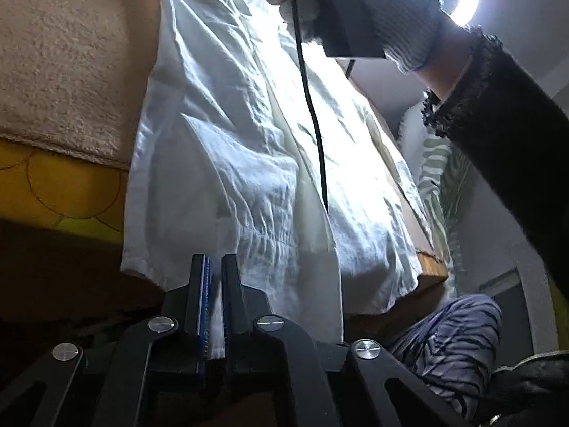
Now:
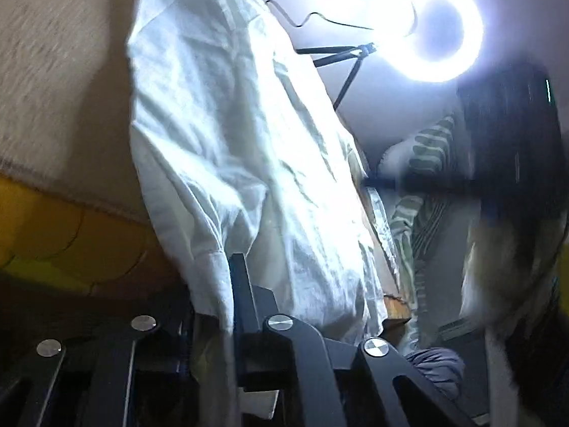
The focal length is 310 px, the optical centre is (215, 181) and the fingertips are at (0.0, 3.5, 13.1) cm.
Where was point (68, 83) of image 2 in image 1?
[92, 73]
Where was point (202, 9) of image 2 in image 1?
out of view
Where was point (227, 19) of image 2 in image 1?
[231, 6]
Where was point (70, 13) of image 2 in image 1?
[83, 14]
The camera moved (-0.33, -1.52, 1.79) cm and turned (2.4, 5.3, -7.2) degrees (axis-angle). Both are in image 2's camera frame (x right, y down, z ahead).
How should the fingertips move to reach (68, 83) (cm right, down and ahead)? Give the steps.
In image 1: (92, 73)
Lens distortion: too large to triangulate
Depth ≈ 13.3 cm
Right of the camera ≈ -7.1 cm
Down from the camera ≈ -4.7 cm
From the fingertips = (right, down, depth) − fingertips = (-7.1, -4.7, 13.3) − (0.0, 3.5, 13.1) = (-7.1, -8.2, 0.2) cm
Between the fingers? no
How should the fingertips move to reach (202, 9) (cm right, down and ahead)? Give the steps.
In image 1: out of view, so can't triangulate
Depth ≈ 25.0 cm
Right of the camera ≈ -1.2 cm
Down from the camera ≈ -15.5 cm
From the fingertips = (right, down, depth) − fingertips = (-1.2, -15.5, 25.0) − (0.0, 3.5, 13.1) = (-1.2, -19.0, 11.9) cm
Between the fingers? no
